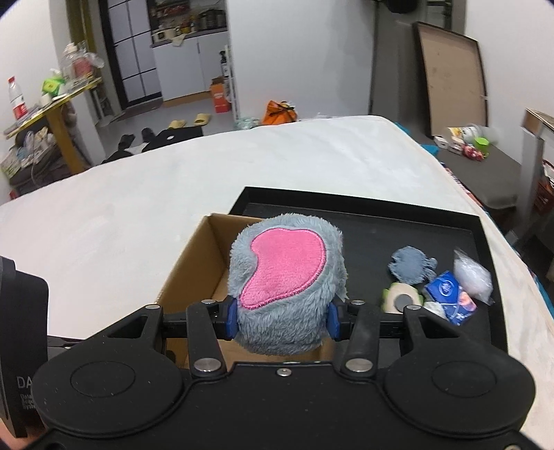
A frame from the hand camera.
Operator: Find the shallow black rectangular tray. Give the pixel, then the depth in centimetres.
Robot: (x=415, y=211), 37.2 centimetres
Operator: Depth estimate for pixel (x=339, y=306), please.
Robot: 10.3 centimetres.
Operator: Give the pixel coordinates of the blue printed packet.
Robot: (x=450, y=295)
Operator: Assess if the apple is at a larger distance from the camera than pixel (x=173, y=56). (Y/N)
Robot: I can't find the apple in this picture.
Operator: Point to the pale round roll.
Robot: (x=401, y=297)
